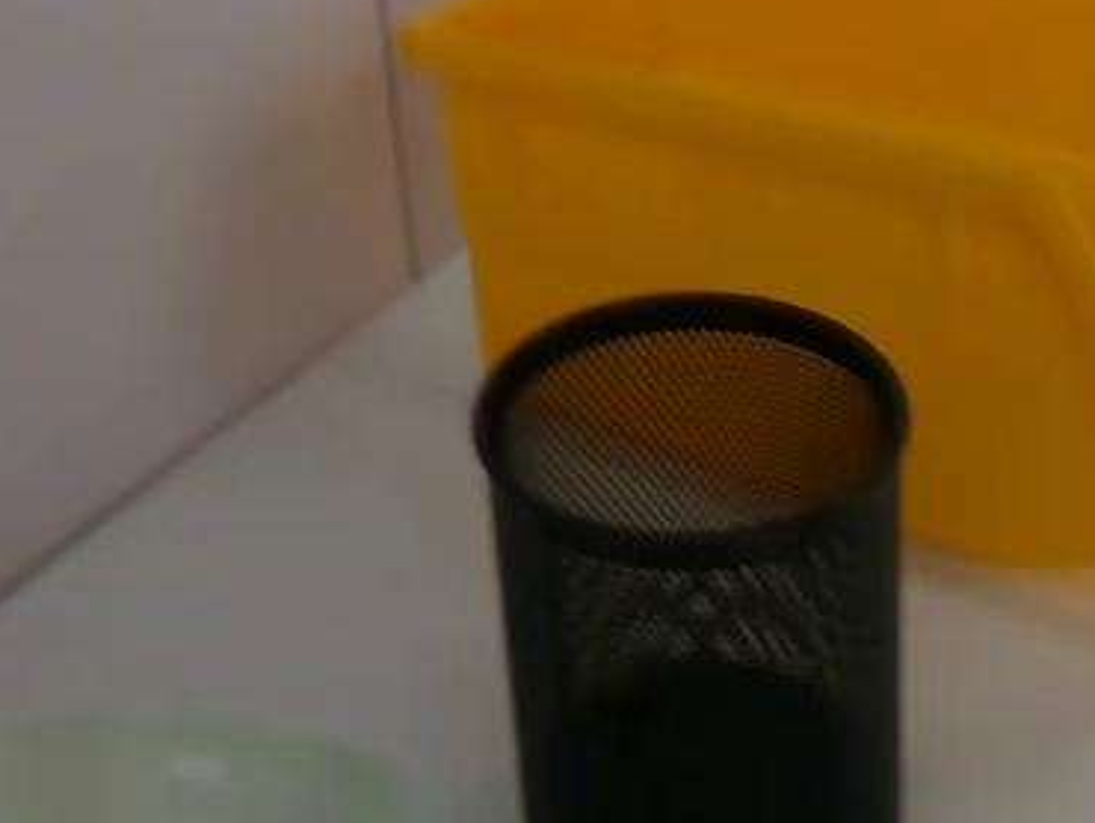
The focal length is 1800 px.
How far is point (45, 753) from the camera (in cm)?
34.4
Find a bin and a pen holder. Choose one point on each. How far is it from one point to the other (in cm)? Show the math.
Bin: pixel (904, 259), depth ≈ 42.0 cm
Pen holder: pixel (693, 614), depth ≈ 31.9 cm
Gap in the image plane ≈ 7.9 cm
Depth gap = 42.0 − 31.9 = 10.1 cm
Distance = √(gap in the image plane² + depth gap²) = √(7.9² + 10.1²) = 12.8 cm
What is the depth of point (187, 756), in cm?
34.3
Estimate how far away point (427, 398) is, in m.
0.540
